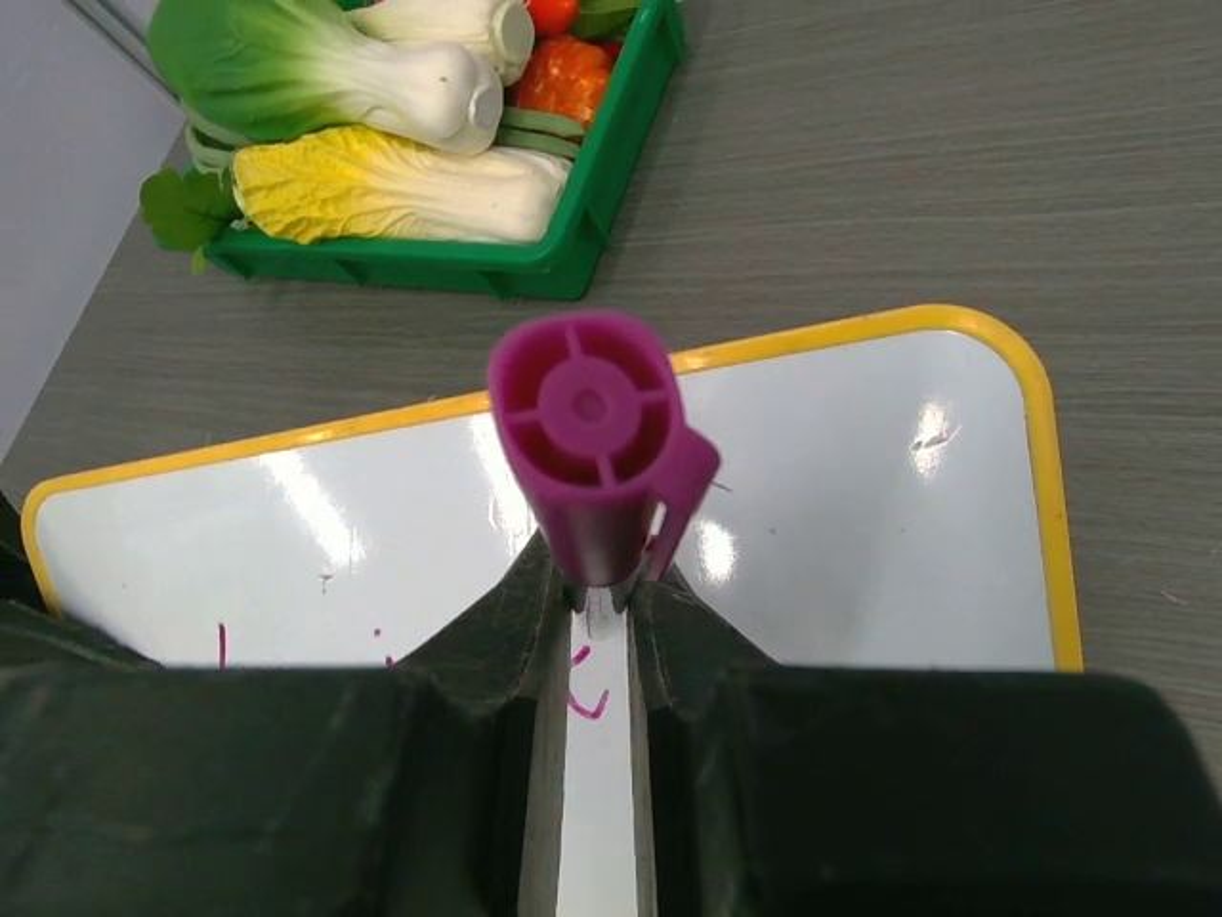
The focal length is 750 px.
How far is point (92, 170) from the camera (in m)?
0.715
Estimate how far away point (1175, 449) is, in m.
0.298
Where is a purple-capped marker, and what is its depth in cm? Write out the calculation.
Position in the image: (600, 444)
Edge pixels: (521, 484), (683, 407)
Span in pixels = √((683 - 521)² + (484 - 407)²) = 179 px
Physical span ≈ 1.3 cm
Distance from the camera = focal length × physical span / span in pixels = 750 × 1.3 / 179 = 5.4 cm
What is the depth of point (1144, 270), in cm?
33.0
